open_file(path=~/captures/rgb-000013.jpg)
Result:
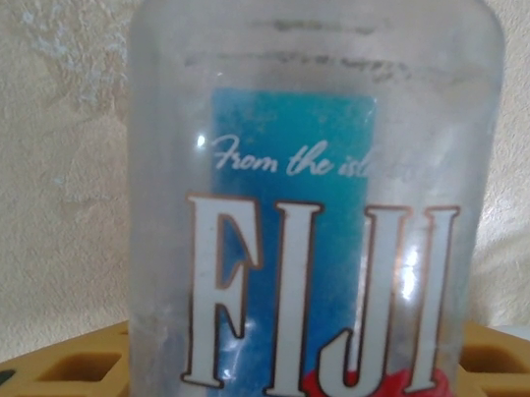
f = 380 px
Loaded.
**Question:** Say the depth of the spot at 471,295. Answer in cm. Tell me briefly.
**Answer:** 11.9cm, roughly.

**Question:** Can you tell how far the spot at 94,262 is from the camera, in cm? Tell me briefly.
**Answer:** I'd say 10.3cm.

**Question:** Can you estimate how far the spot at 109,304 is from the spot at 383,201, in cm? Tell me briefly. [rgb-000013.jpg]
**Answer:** Close to 8.6cm.

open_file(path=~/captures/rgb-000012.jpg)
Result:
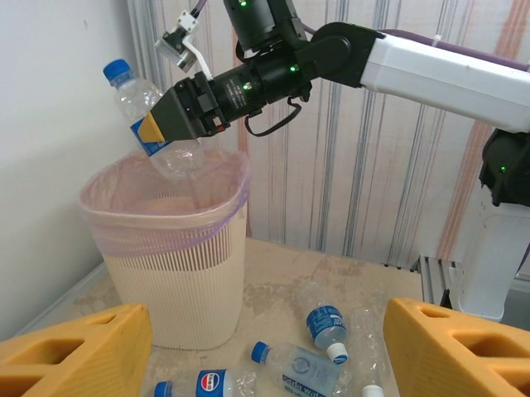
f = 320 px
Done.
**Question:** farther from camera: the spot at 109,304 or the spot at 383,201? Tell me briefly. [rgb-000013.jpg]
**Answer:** It would be the spot at 109,304.

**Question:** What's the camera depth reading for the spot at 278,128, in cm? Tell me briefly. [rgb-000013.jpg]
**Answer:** It's roughly 4.9cm from the lens.

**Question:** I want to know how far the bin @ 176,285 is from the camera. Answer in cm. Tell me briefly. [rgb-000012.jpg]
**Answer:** I'd say 49.4cm.

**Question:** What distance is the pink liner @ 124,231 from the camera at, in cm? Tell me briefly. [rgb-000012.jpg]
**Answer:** 43.7cm.

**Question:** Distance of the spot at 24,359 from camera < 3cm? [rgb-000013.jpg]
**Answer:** no

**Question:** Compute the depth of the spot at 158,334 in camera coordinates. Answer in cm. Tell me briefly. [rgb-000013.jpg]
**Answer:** That's 5.6cm.

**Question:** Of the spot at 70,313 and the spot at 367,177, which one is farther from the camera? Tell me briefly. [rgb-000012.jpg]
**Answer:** The spot at 367,177 lies farther out.

